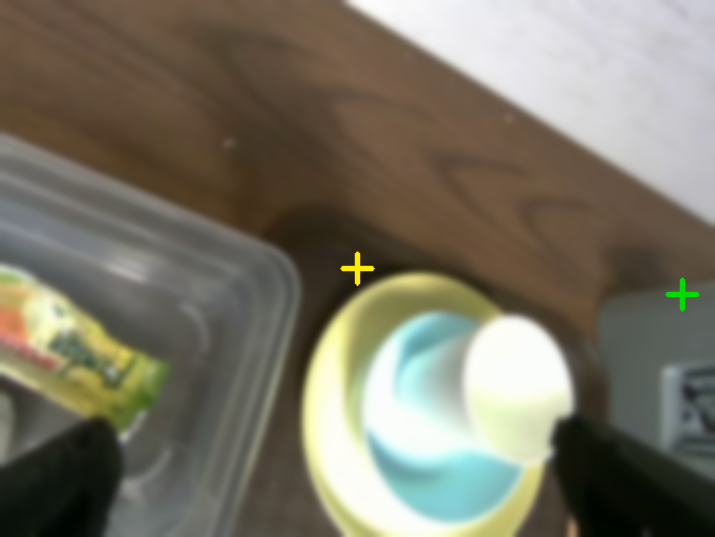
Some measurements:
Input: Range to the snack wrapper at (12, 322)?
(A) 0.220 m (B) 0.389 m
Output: (A)
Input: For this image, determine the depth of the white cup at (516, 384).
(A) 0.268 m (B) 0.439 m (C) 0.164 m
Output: (A)
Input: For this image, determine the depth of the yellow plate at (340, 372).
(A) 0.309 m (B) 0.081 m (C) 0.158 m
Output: (A)
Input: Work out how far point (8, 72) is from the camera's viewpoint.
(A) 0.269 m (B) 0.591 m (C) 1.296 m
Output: (A)
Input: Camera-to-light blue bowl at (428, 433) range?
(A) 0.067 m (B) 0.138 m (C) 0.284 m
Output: (C)
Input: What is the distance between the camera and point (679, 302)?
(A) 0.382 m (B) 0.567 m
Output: (A)
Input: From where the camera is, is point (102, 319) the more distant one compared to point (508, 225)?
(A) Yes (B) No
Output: (B)
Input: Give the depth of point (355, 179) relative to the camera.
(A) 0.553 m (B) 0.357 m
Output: (B)
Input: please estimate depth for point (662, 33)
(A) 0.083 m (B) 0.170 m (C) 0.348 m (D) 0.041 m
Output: (C)
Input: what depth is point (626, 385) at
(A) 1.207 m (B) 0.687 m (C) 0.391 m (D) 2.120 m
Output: (C)
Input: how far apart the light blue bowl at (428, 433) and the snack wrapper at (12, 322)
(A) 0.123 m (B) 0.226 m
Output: (B)
